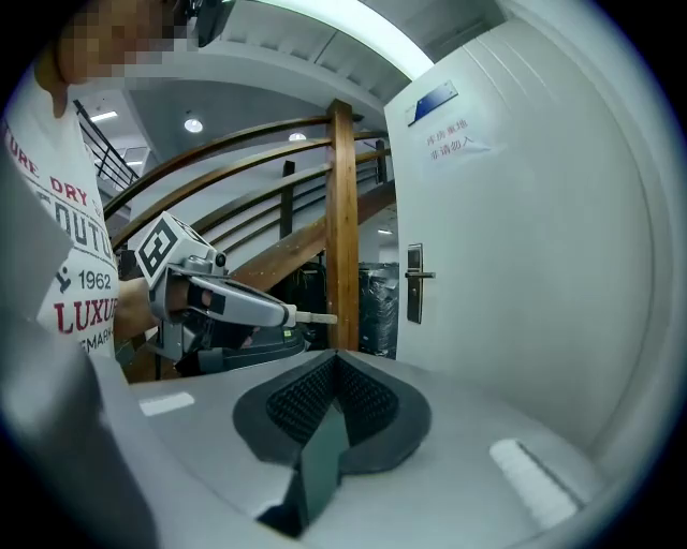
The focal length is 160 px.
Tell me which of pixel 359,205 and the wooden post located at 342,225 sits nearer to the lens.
wooden post located at 342,225
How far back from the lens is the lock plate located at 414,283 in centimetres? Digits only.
66.6
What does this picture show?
A fisheye view from a gripper shows a person in a printed T-shirt with a second gripper device, beside a closed door and a staircase with wooden railings.
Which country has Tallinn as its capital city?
Estonia
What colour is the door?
The door is white.
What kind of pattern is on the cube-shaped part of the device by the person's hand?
A square fiducial-style marker
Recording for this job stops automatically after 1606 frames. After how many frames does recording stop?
1606 frames
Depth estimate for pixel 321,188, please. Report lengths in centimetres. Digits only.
249.2
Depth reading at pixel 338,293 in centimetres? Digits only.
94.0
